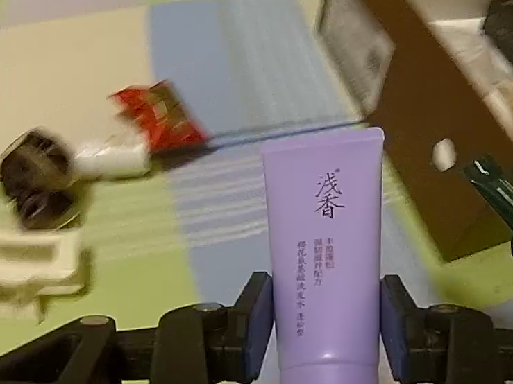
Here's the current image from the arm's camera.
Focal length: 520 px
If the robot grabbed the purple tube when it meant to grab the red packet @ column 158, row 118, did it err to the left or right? right
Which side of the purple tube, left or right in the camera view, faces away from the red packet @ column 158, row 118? right
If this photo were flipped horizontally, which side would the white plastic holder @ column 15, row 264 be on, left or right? right
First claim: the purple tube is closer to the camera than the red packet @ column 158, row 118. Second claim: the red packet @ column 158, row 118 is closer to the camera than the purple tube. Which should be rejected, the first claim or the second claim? the second claim
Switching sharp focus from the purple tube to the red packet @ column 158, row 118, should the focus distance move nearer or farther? farther
